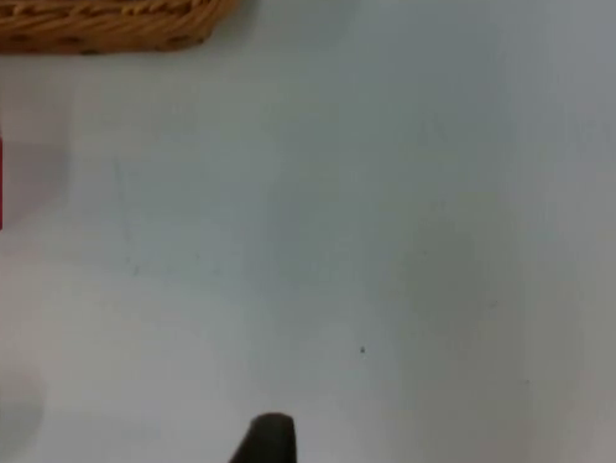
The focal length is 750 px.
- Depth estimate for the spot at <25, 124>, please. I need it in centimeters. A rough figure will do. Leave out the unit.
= 39
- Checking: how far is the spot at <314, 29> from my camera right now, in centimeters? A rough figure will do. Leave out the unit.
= 40
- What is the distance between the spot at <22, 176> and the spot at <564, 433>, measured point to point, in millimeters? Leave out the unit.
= 287
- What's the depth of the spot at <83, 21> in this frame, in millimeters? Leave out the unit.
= 326
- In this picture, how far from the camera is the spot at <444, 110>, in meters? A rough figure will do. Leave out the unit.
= 0.38
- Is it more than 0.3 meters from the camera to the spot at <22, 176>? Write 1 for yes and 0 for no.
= 1
